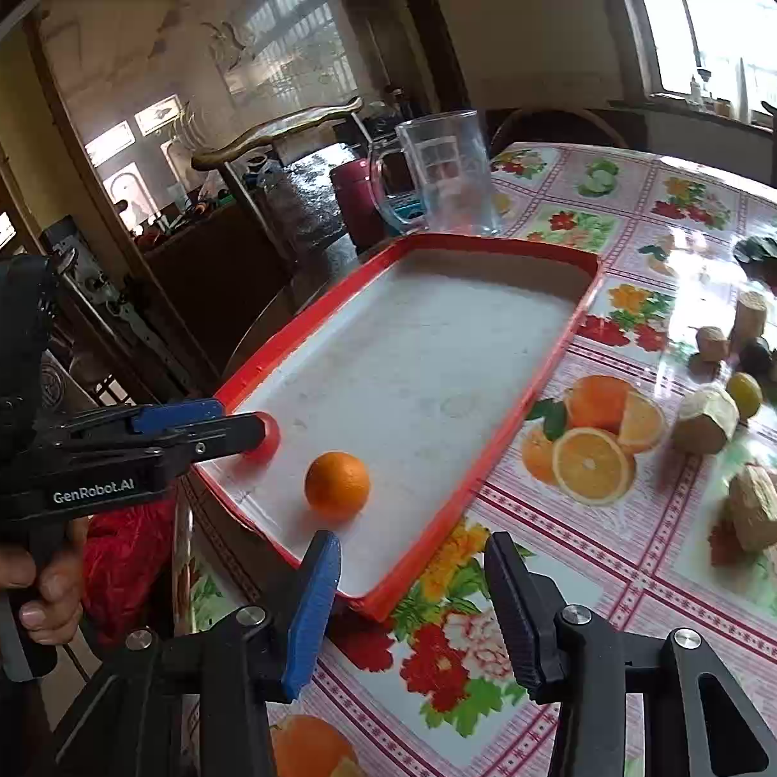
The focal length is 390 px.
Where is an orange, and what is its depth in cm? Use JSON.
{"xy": [337, 485], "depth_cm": 18.7}
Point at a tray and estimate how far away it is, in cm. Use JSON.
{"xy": [415, 370], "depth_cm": 27.0}
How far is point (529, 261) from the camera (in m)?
0.304
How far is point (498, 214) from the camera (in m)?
0.352
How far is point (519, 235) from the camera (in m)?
0.375
